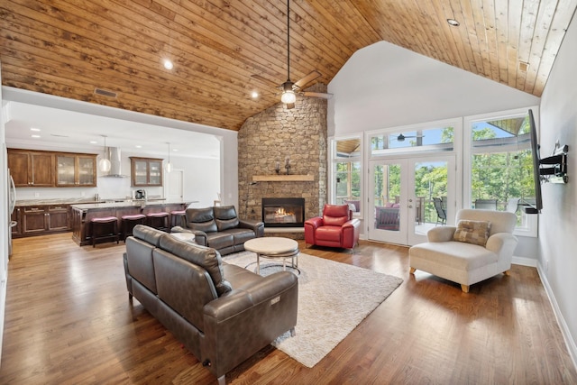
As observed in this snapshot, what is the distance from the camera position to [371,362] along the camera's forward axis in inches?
81.8

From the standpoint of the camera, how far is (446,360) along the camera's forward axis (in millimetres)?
2082

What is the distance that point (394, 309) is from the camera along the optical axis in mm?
2898

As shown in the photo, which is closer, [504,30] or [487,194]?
[504,30]

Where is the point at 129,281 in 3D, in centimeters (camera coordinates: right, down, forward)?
(-184, 103, 300)

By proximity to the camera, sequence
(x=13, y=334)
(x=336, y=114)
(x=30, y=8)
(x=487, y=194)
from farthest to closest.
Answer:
1. (x=336, y=114)
2. (x=487, y=194)
3. (x=30, y=8)
4. (x=13, y=334)

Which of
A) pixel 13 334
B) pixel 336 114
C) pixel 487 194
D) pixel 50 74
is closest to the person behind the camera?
pixel 13 334

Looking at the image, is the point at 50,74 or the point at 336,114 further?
the point at 336,114

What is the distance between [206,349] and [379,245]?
15.6ft

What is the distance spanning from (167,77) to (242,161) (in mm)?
2833

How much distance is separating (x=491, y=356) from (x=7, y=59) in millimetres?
6364

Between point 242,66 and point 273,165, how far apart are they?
2.55 metres

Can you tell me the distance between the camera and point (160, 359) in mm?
2107

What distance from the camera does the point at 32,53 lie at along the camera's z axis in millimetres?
3521

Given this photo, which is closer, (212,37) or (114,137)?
(212,37)

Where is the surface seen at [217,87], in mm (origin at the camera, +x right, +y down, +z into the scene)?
(-1465, -2183, 5375)

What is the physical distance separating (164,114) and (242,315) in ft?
16.8

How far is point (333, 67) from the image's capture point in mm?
6340

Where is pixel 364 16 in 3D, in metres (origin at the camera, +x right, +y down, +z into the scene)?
(1.39, -3.21, 4.75)

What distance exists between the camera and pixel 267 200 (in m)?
6.83

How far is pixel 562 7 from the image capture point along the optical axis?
6.67ft

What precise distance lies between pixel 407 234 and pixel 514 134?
8.64 feet

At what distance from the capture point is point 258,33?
14.5 ft
